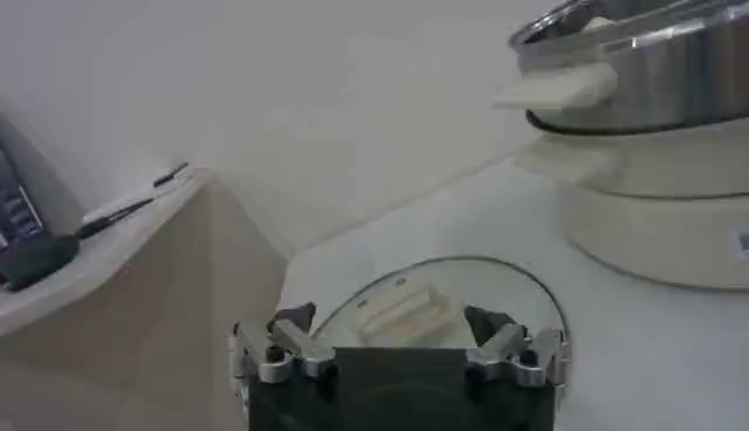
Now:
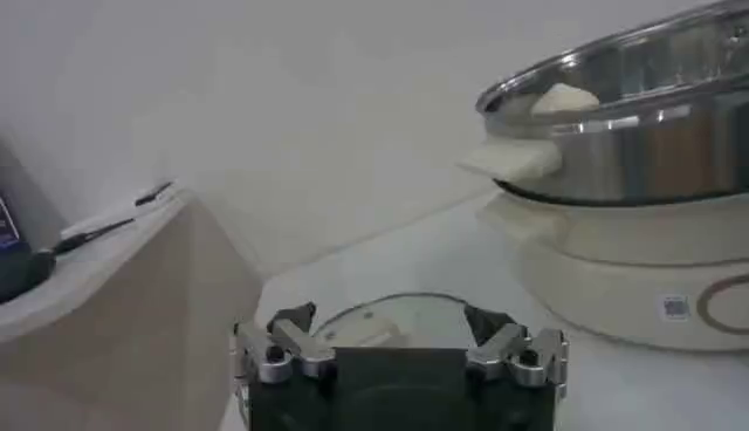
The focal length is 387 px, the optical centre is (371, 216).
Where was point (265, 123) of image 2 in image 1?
[278, 94]
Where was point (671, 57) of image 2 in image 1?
out of view
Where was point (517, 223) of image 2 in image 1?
[561, 163]
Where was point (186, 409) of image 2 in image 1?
[219, 391]
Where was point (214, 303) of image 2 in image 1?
[239, 284]
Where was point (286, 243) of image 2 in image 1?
[307, 218]
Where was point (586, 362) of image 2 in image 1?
[643, 308]
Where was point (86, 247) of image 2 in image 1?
[107, 231]
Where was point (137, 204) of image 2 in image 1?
[156, 185]
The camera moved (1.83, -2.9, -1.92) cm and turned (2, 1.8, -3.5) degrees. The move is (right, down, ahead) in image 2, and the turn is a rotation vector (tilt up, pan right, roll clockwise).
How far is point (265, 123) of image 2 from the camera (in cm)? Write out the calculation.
In image 1: (278, 94)
Lens distortion: small
Without the rotation = (278, 94) rotated by (-2, -1.8, 3.5) degrees = (273, 102)
Shift in y = 102 - 123 = -21 px
Pixels from centre = 102 - 216 = -114 px
Depth = (focal length × move down - pixels from centre × move ahead) / shift = (387 × (-2.9) - (-114) × (-1.92)) / (-21) = (-1122.3 - 218.88) / (-21) = -1341.18 / (-21) = 63.9 cm
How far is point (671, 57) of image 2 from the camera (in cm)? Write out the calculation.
In image 1: out of view, so can't triangulate
Estimated depth ≈ 41.9 cm
